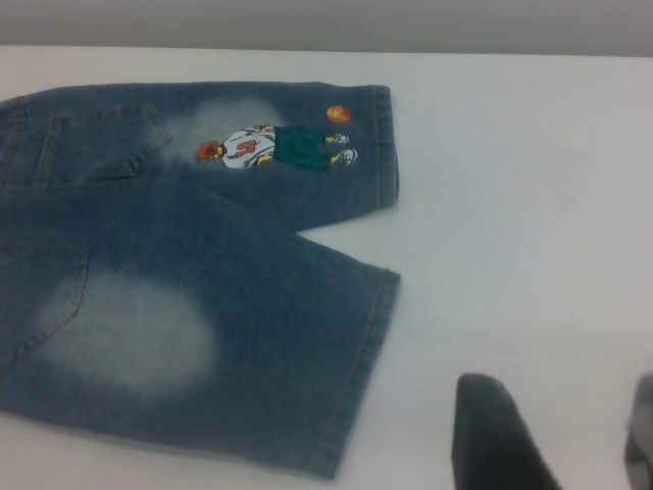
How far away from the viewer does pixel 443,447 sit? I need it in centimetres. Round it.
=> 40 centimetres
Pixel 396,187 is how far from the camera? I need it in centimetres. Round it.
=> 53 centimetres
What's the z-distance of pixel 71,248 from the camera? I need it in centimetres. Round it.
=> 52 centimetres
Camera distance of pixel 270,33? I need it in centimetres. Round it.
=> 72 centimetres
